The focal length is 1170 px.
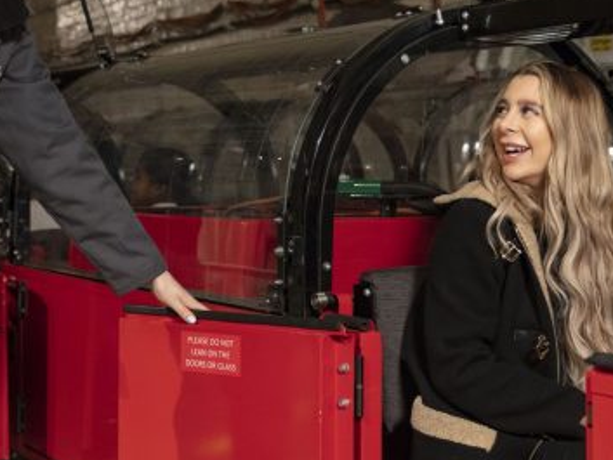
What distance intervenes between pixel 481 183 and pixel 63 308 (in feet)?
6.42

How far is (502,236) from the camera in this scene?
8.04 ft

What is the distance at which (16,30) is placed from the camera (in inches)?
97.3

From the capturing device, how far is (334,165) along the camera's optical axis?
2.76 m

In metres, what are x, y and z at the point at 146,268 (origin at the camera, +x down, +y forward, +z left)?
(0.08, 2.62, 0.35)

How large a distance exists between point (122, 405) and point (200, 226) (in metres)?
0.67

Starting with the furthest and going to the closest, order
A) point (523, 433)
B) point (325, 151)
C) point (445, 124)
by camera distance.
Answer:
point (445, 124) > point (325, 151) > point (523, 433)

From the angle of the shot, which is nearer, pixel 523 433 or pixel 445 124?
pixel 523 433

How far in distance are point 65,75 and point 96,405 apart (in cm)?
183

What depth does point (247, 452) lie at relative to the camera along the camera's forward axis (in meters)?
2.69

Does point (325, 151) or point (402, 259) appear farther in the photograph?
point (402, 259)

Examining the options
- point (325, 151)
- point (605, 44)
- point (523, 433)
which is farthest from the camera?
point (605, 44)

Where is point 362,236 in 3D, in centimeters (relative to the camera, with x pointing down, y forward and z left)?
(2, 349, -17)

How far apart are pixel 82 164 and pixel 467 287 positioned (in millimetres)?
880

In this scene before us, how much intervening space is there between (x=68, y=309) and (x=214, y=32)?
3.66 meters

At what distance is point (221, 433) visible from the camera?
275 cm

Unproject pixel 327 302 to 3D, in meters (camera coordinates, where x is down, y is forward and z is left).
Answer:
(0.16, 2.68, -0.05)

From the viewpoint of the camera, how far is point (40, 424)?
4289 mm

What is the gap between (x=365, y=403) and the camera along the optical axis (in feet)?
8.38

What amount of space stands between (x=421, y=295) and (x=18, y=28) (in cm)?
104

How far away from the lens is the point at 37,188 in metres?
2.62

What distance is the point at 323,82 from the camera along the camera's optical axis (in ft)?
9.29
